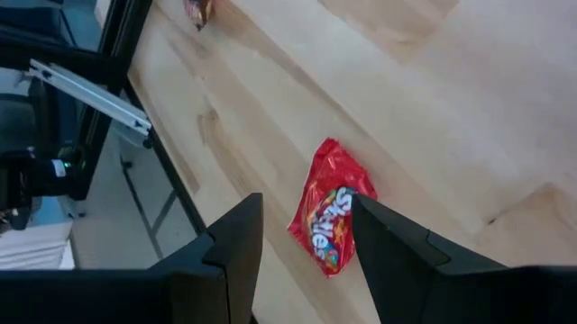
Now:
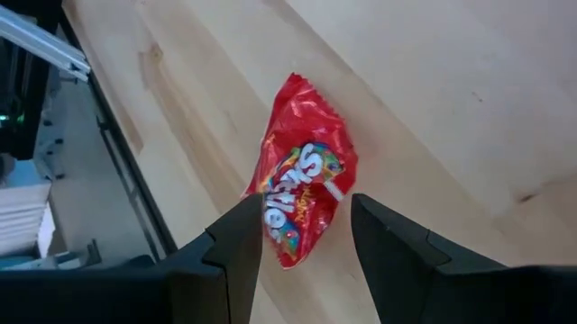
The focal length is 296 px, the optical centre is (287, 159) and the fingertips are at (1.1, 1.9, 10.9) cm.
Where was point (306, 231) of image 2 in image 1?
[343, 250]
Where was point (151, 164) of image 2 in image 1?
[209, 204]
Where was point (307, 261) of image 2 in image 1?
[344, 272]
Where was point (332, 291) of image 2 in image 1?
[362, 294]
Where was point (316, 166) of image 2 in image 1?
[349, 203]
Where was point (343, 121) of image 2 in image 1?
[366, 172]
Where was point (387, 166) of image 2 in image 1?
[398, 203]
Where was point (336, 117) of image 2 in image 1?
[361, 169]
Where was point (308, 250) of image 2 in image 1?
[345, 264]
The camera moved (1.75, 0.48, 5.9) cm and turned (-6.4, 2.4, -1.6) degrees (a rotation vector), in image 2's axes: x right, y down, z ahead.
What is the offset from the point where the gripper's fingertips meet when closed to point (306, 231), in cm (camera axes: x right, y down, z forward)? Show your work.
Match in image 1: (343, 250)
Lens distortion: small
Without the rotation = (343, 250) rotated by (6.4, -2.4, 1.6) degrees = (327, 216)
Parallax in x = 327 - 306 = 21 px
Pixels from centre = 327 - 287 = 40 px
Depth = (focal length · move right - pixels from centre · move ahead) / parallax = (296 · 1.75 - 40 · 5.9) / 21 = (518 - 236) / 21 = 282 / 21 = 13.4 cm
Right of the camera = (x - centre x) · depth / focal length = (306 - 287) · 13.4 / 296 = 0.9 cm
Down from the camera = (y - centre y) · depth / focal length = (231 - 159) · 13.4 / 296 = 3.3 cm
Offset = (right, down, depth) - fingertips = (0.9, 3.3, 13.4) - (1.1, 1.9, 10.9) = (-0.2, 1.4, 2.5) cm
If I closed now, would that point be between the fingertips? no
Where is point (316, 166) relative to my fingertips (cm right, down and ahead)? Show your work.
Match in image 1: (349, 203)
Lens distortion: small
Without the rotation = (349, 203) rotated by (6.4, -2.4, 1.6) degrees = (335, 171)
Parallax in x = 335 - 316 = 19 px
Pixels from centre = 335 - 287 = 48 px
Depth = (focal length · move right - pixels from centre · move ahead) / parallax = (296 · 1.75 - 48 · 5.9) / 19 = (518 - 283.2) / 19 = 234.8 / 19 = 12.4 cm
Right of the camera = (x - centre x) · depth / focal length = (316 - 287) · 12.4 / 296 = 1.2 cm
Down from the camera = (y - centre y) · depth / focal length = (166 - 159) · 12.4 / 296 = 0.3 cm
Offset = (right, down, depth) - fingertips = (1.2, 0.3, 12.4) - (1.1, 1.9, 10.9) = (0.1, -1.6, 1.5) cm
If I closed now, would that point be between the fingertips? no
